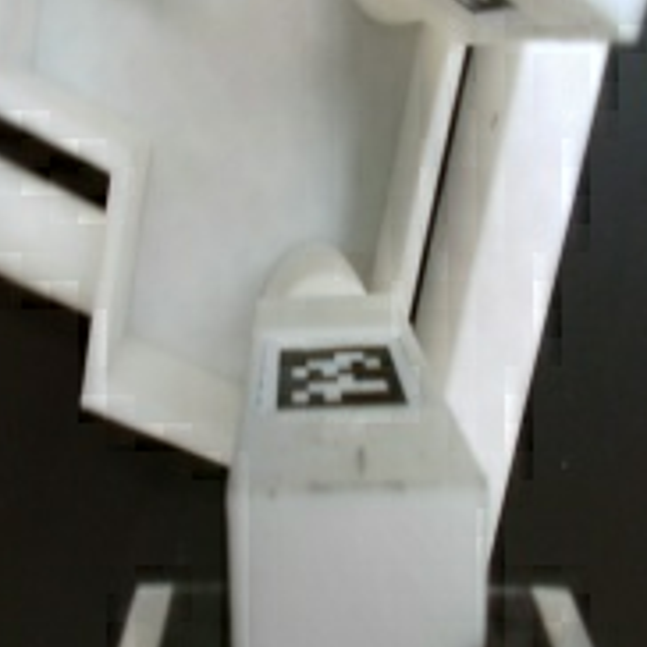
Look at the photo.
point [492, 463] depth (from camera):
14.3 cm
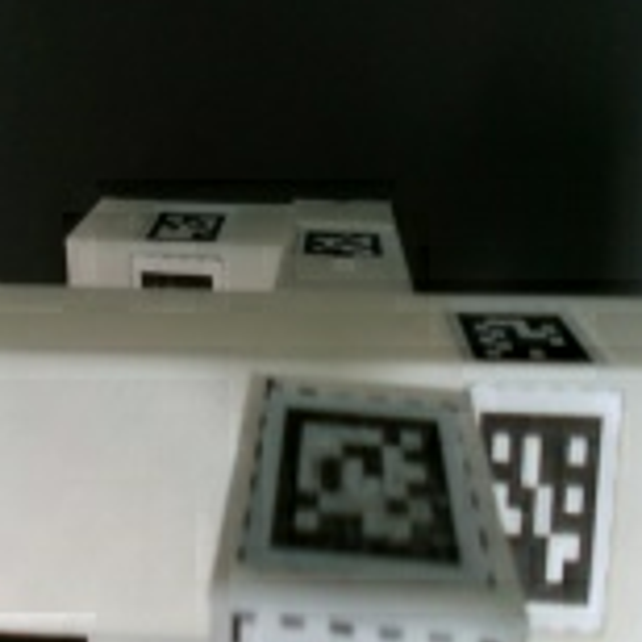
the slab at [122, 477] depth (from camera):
11.4 cm
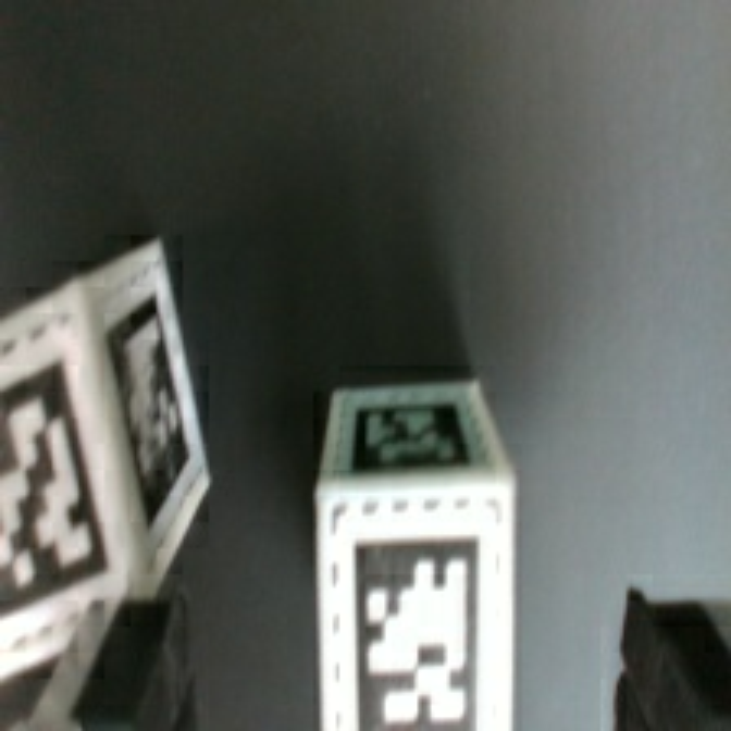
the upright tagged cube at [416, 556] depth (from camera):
8.1 cm
